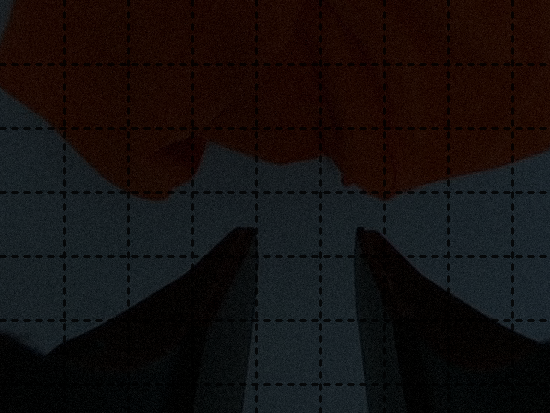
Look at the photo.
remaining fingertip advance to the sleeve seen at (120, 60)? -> 2.7 in
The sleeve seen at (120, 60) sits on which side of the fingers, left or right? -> left
